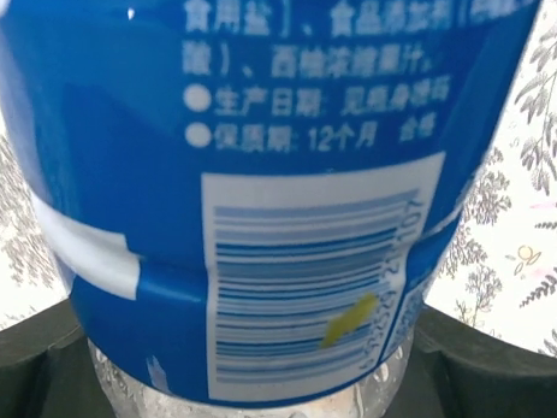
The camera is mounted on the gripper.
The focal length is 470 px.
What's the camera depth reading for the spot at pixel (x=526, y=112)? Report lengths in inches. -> roughly 11in
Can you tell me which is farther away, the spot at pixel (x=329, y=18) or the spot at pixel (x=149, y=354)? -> the spot at pixel (x=149, y=354)
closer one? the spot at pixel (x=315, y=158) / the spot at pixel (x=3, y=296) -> the spot at pixel (x=315, y=158)
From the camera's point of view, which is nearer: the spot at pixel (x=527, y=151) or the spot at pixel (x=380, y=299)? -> the spot at pixel (x=380, y=299)
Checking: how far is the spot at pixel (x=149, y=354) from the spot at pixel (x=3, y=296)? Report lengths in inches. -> roughly 8in
